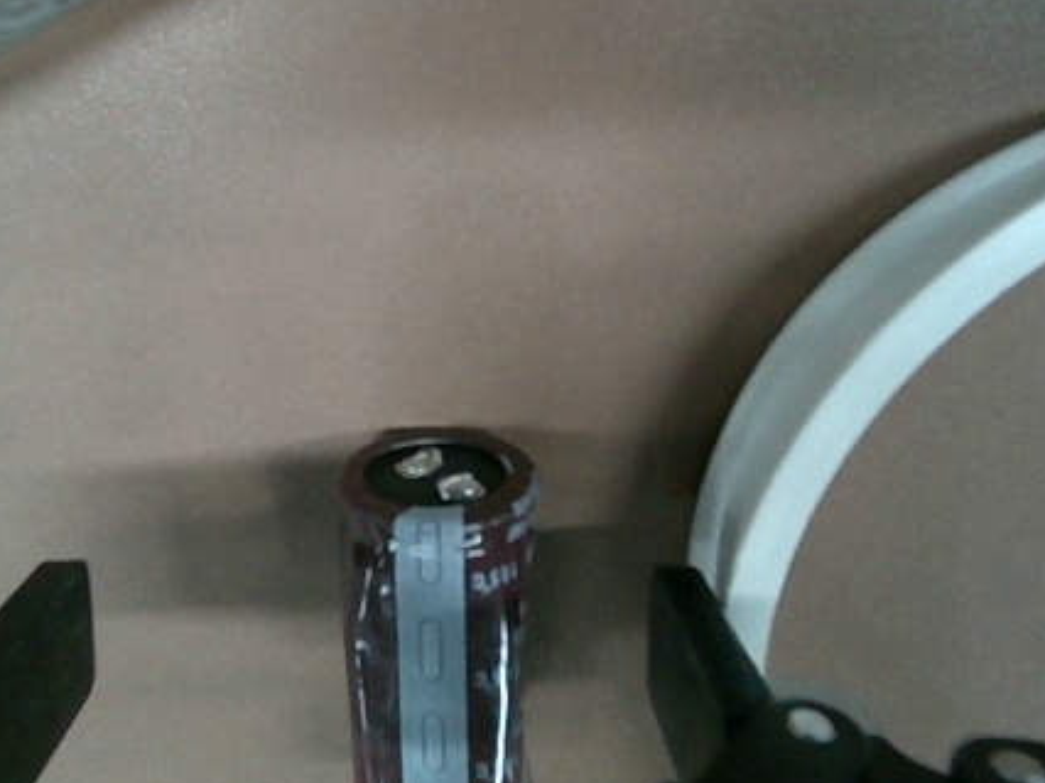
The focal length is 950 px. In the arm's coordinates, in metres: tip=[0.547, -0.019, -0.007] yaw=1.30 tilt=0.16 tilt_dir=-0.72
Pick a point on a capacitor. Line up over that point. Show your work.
Capacitor: at (442, 639)
Spot straight below the gripper: (370, 618)
Gap right in the image ≈ 0.014 m
Gap up in the image ≈ 0.016 m, after correcting for the viewing angle (in raw pixels, the point is below the landing spot)
Image right, in the arm's axes = (cos(yaw), sin(yaw)) = (cos(1.30), sin(1.30)) = (0.267, 0.964)
Image up, in the arm's axes = (-sin(yaw), cos(yaw)) = (-0.964, 0.267)
Move = gap right × image right + gap up × image up = 0.014 × (0.267, 0.964) + 0.016 × (-0.964, 0.267) = (-0.012, 0.018) m
Goal = tip + move = (0.547, -0.019) + (-0.012, 0.018) = (0.535, -0.001) m
Distance to move = √((-0.012)² + 0.018²) = 0.022 m
Already lined up (within 0.02 m)? 0.022 ≥ 0.02, so no
